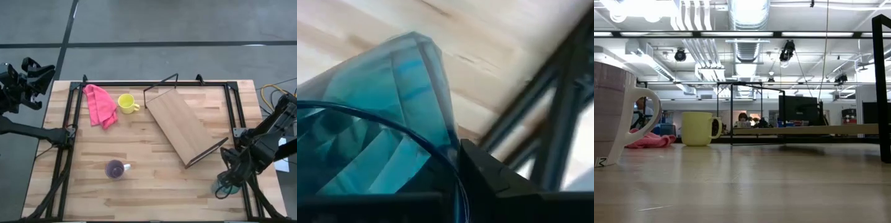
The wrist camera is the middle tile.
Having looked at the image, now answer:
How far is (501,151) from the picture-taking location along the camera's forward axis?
0.325 m

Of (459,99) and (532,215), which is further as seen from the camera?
(459,99)

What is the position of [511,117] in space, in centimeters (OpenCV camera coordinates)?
(8.8, 0.8, 29.0)

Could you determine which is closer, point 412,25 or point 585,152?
point 412,25

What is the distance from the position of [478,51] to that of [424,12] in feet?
0.244

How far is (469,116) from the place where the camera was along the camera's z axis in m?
0.303

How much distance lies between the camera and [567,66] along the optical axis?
0.207m

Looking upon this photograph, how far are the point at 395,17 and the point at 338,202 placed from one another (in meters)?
0.236

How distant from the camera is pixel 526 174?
0.334 m

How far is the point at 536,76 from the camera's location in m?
0.259

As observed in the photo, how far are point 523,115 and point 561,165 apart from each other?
11.4cm

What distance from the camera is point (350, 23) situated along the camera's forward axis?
0.242 m

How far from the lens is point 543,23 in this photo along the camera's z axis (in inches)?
8.88

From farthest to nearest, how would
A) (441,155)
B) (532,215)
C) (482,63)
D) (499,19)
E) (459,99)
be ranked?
(459,99), (482,63), (499,19), (441,155), (532,215)

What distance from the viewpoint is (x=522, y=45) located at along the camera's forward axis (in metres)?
0.241

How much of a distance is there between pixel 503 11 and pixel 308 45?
0.235 m

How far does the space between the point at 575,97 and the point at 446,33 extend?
144 millimetres

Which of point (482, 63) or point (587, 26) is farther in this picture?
point (482, 63)

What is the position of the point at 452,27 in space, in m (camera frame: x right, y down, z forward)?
(0.008, -0.092, 0.236)

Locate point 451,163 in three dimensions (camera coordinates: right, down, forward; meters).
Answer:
(0.002, 0.019, 0.078)

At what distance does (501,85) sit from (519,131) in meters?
0.076

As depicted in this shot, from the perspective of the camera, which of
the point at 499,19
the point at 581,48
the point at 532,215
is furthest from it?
the point at 499,19

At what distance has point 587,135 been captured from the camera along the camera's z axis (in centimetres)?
30.3
